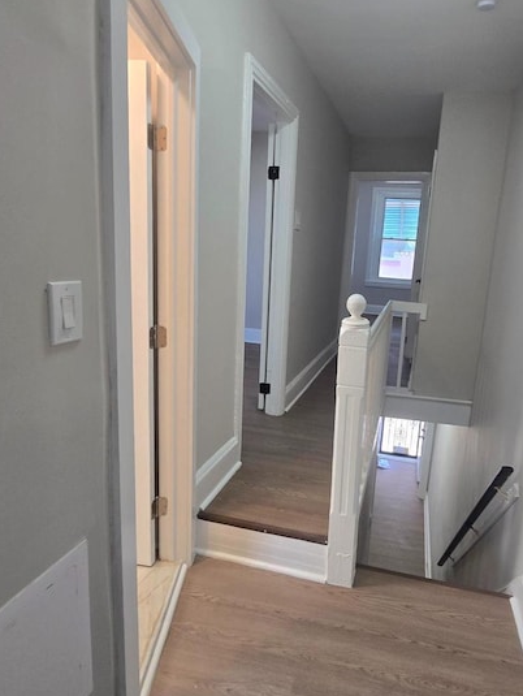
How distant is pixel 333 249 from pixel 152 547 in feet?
11.0

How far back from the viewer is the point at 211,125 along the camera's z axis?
1781mm

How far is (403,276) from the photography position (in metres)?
7.59

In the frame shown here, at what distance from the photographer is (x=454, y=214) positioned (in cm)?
324

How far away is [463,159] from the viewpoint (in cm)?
315

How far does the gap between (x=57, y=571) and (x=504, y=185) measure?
3.57 m

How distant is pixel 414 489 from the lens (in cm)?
625

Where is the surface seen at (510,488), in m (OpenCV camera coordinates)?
(1.25, 0.70, 1.94)

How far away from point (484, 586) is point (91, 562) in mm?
2350

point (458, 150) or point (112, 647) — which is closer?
point (112, 647)

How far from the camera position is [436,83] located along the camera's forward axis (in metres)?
2.99

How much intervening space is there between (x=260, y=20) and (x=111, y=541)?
2416 millimetres

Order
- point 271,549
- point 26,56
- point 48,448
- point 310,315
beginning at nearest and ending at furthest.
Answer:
point 26,56 < point 48,448 < point 271,549 < point 310,315

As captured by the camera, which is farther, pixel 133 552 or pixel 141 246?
pixel 141 246

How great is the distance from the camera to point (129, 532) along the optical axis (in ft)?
3.76

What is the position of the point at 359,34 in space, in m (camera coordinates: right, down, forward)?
(0.61, -1.90, 2.43)

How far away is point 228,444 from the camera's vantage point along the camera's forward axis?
2.31 metres

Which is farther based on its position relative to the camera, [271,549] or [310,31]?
[310,31]

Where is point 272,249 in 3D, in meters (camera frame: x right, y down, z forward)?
(0.11, -0.68, 2.87)

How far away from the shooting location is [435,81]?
2.95 metres

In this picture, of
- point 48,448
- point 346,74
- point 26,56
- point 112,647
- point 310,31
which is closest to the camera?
point 26,56

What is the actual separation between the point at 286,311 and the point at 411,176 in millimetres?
2721

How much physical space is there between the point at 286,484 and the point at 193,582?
2.15 ft
